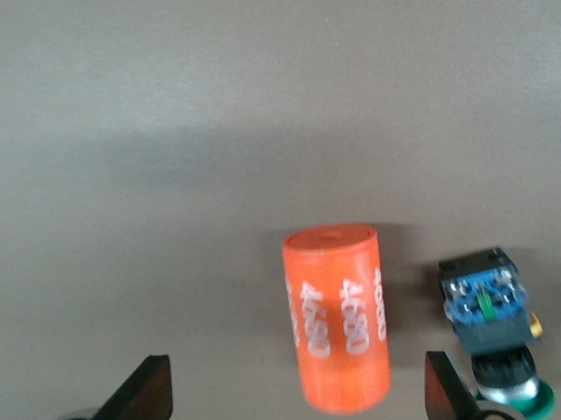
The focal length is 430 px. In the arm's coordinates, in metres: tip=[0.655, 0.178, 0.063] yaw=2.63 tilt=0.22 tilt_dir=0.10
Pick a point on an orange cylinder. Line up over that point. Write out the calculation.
Orange cylinder: at (332, 268)
Where the gripper would land: (316, 325)
Error right in the picture ≈ 0.008 m
Error up in the picture ≈ 0.027 m
Picture right, in the arm's axes = (cos(yaw), sin(yaw)) = (cos(2.63), sin(2.63)) = (-0.872, 0.490)
Picture up, in the arm's axes = (-sin(yaw), cos(yaw)) = (-0.490, -0.872)
Move = error right · picture right + error up · picture up = 0.008 · (-0.872, 0.490) + 0.027 · (-0.490, -0.872) = (-0.020, -0.020) m
Target = tip + move = (0.655, 0.178) + (-0.020, -0.020) = (0.635, 0.158) m
Distance to move = √((-0.020)² + (-0.020)²) = 0.028 m
Lined up before moving (within 0.02 m)? 0.028 ≥ 0.02, so no
